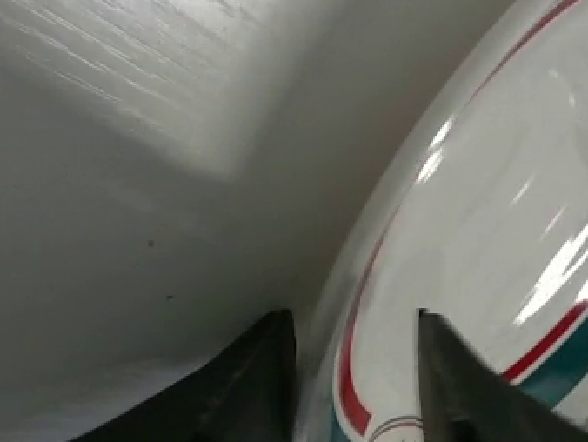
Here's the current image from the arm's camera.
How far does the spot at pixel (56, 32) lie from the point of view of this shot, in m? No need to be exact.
Its depth is about 0.08 metres.
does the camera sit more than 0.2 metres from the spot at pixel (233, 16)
No
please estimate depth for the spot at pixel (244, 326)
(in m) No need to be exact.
Approximately 0.13 metres.
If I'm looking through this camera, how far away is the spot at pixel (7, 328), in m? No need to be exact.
It's about 0.10 metres away.
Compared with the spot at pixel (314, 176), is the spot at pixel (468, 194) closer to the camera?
No
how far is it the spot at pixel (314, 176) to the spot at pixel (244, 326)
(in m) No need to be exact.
roughly 0.03 metres
